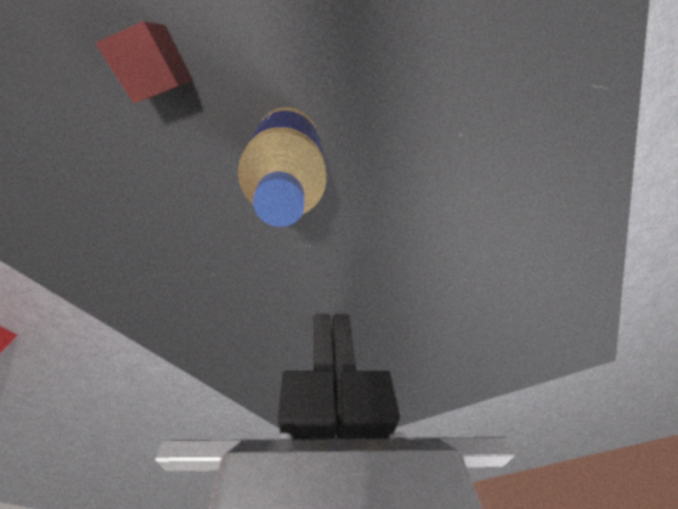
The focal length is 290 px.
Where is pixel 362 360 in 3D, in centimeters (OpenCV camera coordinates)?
(3.9, 18.6, 49.3)

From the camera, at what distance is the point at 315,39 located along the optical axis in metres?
0.24

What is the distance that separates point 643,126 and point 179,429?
3055mm

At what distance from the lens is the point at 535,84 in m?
0.28

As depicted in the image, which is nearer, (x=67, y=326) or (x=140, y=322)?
(x=140, y=322)

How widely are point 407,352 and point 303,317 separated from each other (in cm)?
20.1

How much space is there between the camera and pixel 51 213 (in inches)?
11.36

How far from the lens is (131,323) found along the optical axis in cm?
39.0

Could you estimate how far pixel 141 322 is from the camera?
39.0 cm

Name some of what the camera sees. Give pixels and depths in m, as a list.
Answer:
- bottle (284, 167): 0.175 m
- block (145, 60): 0.199 m

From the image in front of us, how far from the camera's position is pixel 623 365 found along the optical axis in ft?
6.80

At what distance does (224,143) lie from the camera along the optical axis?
271mm

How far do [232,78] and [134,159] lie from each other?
12.5cm

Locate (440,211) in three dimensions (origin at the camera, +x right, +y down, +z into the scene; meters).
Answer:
(0.115, -0.047, 0.340)

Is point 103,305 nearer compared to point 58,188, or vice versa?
point 58,188

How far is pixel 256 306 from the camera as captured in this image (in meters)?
0.40

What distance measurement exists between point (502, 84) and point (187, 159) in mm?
299

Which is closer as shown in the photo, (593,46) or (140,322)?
(593,46)
